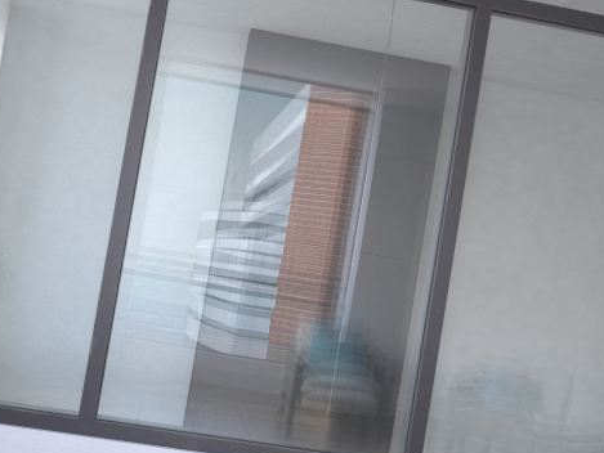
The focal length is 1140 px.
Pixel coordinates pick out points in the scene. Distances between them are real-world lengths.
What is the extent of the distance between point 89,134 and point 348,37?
1047mm

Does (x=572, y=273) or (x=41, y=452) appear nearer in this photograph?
(x=41, y=452)

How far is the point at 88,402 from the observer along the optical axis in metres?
4.21

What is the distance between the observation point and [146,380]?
426 cm

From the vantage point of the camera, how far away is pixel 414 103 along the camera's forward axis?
440 cm

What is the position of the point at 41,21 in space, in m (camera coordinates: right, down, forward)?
(-0.96, -0.76, 4.26)

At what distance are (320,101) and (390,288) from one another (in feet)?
2.52

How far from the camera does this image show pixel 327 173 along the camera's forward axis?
4.36 m

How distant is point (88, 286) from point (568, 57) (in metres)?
2.06

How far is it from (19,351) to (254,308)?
0.87 meters

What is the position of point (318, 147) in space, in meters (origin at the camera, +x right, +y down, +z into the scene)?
(0.06, -0.30, 4.36)

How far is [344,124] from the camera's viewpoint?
4374mm

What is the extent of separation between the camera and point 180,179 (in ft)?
14.1

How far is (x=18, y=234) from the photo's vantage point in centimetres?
423

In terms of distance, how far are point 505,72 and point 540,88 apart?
15 centimetres

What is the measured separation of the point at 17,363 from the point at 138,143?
36.3 inches

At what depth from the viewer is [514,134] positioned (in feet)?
14.6

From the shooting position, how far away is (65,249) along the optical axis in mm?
4242

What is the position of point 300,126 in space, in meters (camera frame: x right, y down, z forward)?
(0.00, -0.38, 4.35)

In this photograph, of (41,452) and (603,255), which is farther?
(603,255)
